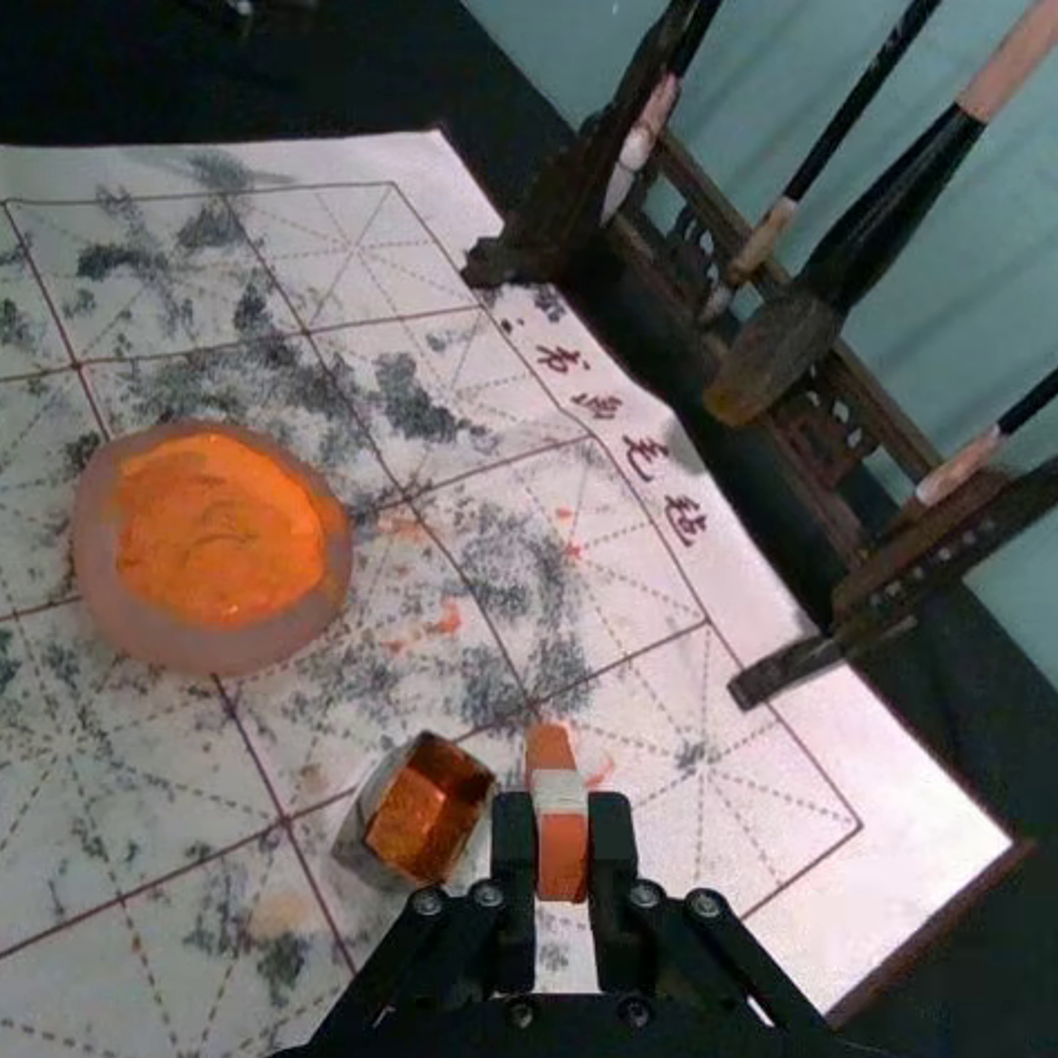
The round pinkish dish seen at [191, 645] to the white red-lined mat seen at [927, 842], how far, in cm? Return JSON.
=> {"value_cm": 28.6}
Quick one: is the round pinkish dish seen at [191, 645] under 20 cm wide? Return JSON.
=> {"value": true}
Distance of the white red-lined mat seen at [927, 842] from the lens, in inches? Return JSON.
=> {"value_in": 13.6}
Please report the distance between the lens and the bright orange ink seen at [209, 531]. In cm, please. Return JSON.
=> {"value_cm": 30.7}
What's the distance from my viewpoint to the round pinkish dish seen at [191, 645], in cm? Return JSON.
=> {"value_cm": 28.4}
